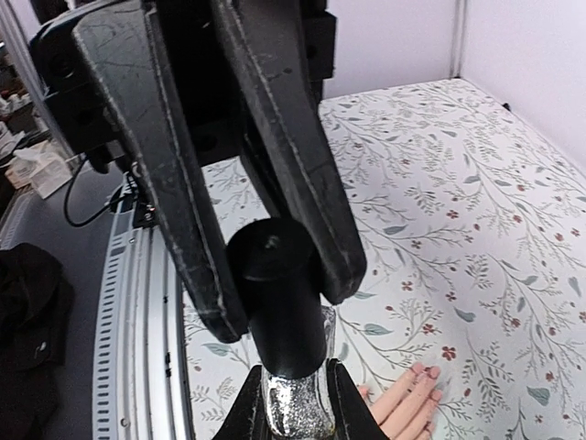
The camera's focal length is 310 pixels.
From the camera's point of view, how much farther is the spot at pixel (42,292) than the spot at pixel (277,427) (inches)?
11.6 inches

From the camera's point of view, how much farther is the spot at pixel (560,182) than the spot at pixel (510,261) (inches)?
2.7 inches

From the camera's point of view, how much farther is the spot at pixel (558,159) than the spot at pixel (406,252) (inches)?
2.8 inches

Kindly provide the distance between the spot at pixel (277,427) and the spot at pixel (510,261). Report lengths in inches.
15.4 inches

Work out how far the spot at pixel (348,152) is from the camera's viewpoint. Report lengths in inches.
20.3 inches

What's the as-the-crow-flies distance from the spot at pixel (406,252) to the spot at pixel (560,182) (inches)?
13.4 inches

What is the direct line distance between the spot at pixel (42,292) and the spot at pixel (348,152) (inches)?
21.5 inches

